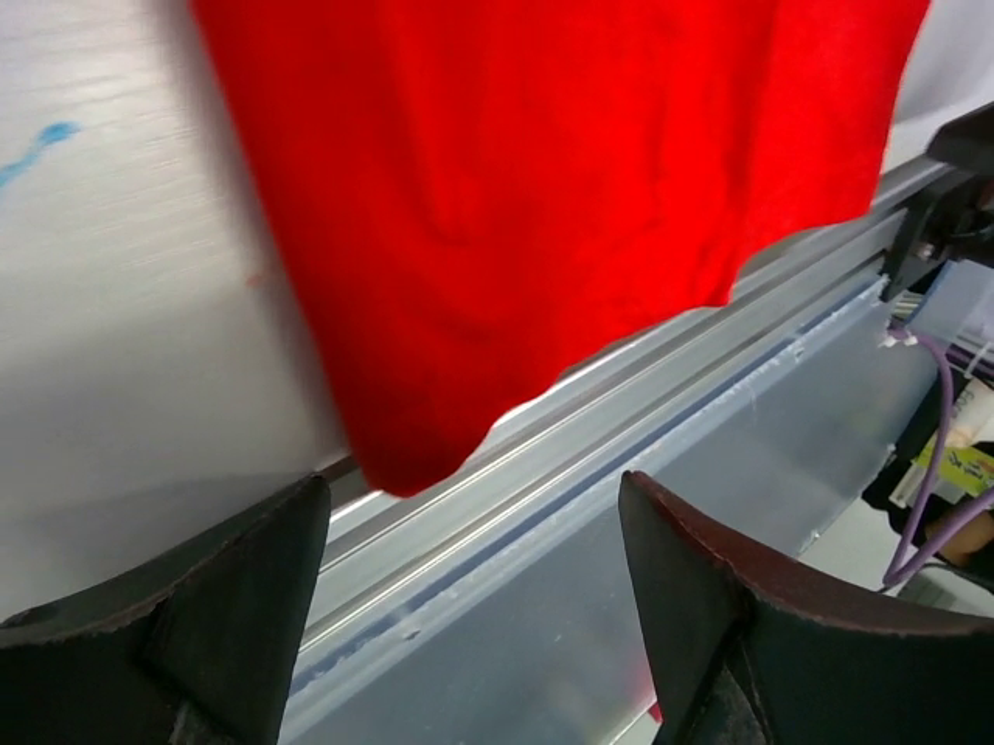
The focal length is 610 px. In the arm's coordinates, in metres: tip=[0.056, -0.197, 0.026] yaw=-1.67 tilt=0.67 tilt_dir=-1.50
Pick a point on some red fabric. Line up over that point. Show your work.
Red fabric: pixel (502, 185)
Where the gripper would land: (447, 449)
Gap right in the picture ≈ 0.020 m
Gap up in the picture ≈ 0.063 m
Picture right, in the arm's axes = (cos(yaw), sin(yaw)) = (cos(-1.67), sin(-1.67)) = (-0.099, -0.995)
Picture up, in the arm's axes = (-sin(yaw), cos(yaw)) = (0.995, -0.099)
Move = gap right * picture right + gap up * picture up = 0.020 * (-0.099, -0.995) + 0.063 * (0.995, -0.099) = (0.061, -0.026) m
New position = tip + move = (0.056, -0.197) + (0.061, -0.026) = (0.117, -0.223) m
Length of the move = sqrt(0.061^2 + (-0.026)^2) = 0.066 m
Already lined up (within 0.02 m)? 0.066 >= 0.02, so no
